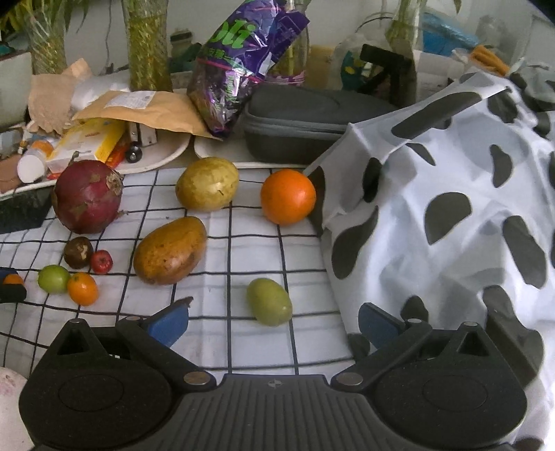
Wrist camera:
the small green oval fruit located at (269,299) aperture needed:
2.8 cm
